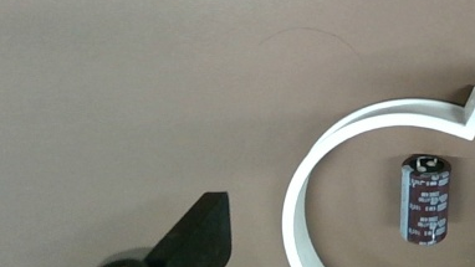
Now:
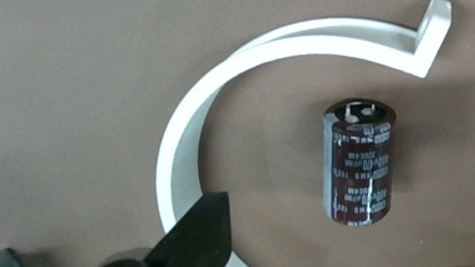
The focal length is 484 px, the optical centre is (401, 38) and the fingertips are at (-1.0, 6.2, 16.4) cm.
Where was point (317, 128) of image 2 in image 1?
[394, 176]
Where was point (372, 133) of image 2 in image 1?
[437, 178]
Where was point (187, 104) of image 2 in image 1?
[304, 166]
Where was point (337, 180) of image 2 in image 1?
[412, 212]
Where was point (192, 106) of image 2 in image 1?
[308, 166]
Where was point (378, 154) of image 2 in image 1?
[441, 193]
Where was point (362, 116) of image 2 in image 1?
[428, 166]
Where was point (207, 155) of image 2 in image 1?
[314, 200]
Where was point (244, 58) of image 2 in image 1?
[344, 130]
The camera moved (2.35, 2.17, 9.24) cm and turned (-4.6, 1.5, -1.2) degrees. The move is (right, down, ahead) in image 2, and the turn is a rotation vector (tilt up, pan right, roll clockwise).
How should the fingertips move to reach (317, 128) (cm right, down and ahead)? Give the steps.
Match in image 1: (394, 176)
Lens distortion: small
Corrected for the turn = (394, 176) rotated by (4.6, -1.5, 1.2) degrees = (379, 135)
Disparity in x = 379 − 317 = 62 px
Pixels from centre = 379 − 401 = -22 px
Depth = (focal length × move right − pixels from centre × move ahead) / disparity = (484 × 2.35 − (-22) × 9.24) / 62 = (1137.4 − (-203.28)) / 62 = 1340.68 / 62 = 21.6 cm
Right of the camera = (x − centre x) × depth / focal length = (317 − 401) × 21.6 / 484 = -3.7 cm
Down from the camera = (y − centre y) × depth / focal length = (128 − 38) × 21.6 / 484 = 4.0 cm
Offset = (right, down, depth) − fingertips = (-3.7, 4.0, 21.6) − (-1.0, 6.2, 16.4) = (-2.7, -2.2, 5.2) cm
Would closing now pinch that exact spot? no
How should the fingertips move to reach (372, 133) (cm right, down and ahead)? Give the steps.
Match in image 1: (437, 178)
Lens distortion: small
Corrected for the turn = (437, 178) rotated by (4.6, -1.5, 1.2) degrees = (421, 137)
Disparity in x = 421 − 372 = 49 px
Pixels from centre = 421 − 401 = 20 px
Depth = (focal length × move right − pixels from centre × move ahead) / disparity = (484 × 2.35 − 20 × 9.24) / 49 = (1137.4 − 184.8) / 49 = 952.6 / 49 = 19.4 cm
Right of the camera = (x − centre x) × depth / focal length = (372 − 401) × 19.4 / 484 = -1.2 cm
Down from the camera = (y − centre y) × depth / focal length = (133 − 38) × 19.4 / 484 = 3.8 cm
Offset = (right, down, depth) − fingertips = (-1.2, 3.8, 19.4) − (-1.0, 6.2, 16.4) = (-0.2, -2.4, 3.0) cm
Would closing now pinch that exact spot? no
